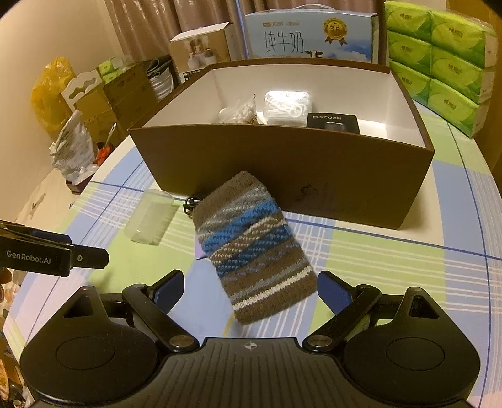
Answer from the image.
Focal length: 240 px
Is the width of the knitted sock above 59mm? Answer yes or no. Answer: yes
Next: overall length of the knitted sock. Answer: At full length, the knitted sock measures close to 140mm.
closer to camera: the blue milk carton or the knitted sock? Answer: In the comparison between the blue milk carton and the knitted sock, the closer to the camera is the knitted sock.
